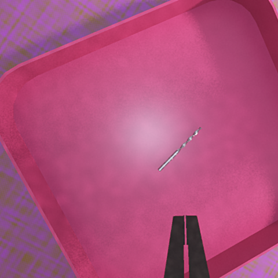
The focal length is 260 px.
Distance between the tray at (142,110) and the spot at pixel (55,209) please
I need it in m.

Close to 0.124 m.

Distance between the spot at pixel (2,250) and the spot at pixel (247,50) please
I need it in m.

Close to 0.317 m.

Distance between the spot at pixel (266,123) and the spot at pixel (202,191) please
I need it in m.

Close to 0.102 m.

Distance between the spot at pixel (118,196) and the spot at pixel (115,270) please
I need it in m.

Close to 0.075 m.

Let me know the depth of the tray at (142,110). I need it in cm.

The tray at (142,110) sits about 26.3 cm away.

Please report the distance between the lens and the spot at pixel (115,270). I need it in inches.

That's 10.6 in.

